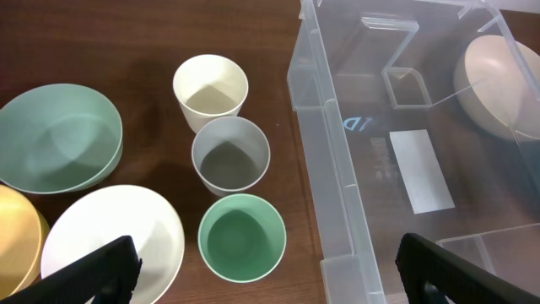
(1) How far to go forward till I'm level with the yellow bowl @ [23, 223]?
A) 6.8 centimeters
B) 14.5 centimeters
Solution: B
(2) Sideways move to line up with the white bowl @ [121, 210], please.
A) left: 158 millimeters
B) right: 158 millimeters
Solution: A
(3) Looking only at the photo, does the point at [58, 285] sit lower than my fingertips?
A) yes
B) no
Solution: A
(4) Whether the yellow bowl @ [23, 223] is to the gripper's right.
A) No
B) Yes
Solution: A
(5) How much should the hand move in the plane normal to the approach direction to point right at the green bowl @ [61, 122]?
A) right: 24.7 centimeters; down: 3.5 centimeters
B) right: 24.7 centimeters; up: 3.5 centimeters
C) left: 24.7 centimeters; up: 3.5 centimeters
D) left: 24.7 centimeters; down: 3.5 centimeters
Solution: D
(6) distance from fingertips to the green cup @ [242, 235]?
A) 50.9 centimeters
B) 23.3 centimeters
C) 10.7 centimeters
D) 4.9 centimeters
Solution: B
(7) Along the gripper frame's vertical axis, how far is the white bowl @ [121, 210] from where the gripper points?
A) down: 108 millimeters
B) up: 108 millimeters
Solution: A
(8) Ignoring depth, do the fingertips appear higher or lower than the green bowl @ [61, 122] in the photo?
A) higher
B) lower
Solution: B
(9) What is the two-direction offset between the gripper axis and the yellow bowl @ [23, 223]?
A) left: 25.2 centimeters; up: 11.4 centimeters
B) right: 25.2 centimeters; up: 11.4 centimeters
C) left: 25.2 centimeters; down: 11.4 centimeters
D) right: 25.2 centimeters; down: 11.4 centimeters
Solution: C
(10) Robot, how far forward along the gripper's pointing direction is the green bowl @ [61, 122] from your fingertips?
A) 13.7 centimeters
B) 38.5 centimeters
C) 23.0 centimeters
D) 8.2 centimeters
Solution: C
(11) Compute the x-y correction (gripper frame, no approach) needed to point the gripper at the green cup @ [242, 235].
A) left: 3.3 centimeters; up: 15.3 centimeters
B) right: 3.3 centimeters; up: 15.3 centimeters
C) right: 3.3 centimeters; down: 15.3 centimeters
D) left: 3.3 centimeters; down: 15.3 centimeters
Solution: D
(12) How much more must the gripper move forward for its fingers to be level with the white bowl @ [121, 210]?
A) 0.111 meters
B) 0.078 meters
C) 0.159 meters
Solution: C
